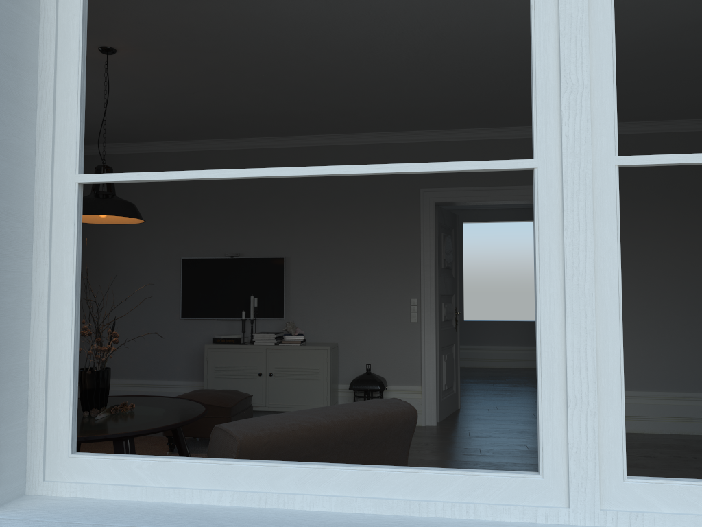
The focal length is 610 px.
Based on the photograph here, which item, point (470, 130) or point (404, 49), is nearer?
point (404, 49)

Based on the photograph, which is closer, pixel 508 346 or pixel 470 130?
pixel 470 130

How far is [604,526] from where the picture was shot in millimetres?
1121

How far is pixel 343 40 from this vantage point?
367 cm

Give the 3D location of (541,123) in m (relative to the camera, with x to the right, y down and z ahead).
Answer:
(0.37, -0.27, 1.19)

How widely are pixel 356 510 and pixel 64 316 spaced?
74 centimetres

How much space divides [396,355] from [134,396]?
241cm

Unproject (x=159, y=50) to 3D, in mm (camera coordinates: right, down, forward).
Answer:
(-1206, -1315, 3827)

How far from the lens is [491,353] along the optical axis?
10.1 meters

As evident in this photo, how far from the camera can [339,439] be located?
2.08 meters

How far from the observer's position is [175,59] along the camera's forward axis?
3.97 metres

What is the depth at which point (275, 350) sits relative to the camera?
5.35 meters

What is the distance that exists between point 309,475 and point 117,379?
5.45m

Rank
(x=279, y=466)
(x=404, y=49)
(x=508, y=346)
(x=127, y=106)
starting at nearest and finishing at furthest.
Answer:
(x=279, y=466) < (x=404, y=49) < (x=127, y=106) < (x=508, y=346)

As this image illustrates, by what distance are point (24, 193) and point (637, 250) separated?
207 inches

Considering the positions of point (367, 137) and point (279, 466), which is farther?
point (367, 137)

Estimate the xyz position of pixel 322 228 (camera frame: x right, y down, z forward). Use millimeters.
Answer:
(-275, -303, 5881)

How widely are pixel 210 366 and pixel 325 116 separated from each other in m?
2.43

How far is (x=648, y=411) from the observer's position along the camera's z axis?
17.4 ft

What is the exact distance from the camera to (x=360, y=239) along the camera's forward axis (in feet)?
19.1

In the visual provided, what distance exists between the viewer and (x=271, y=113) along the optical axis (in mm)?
5162

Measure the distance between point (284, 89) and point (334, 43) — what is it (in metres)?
0.93

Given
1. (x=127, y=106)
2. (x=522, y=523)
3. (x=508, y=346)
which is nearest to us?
(x=522, y=523)
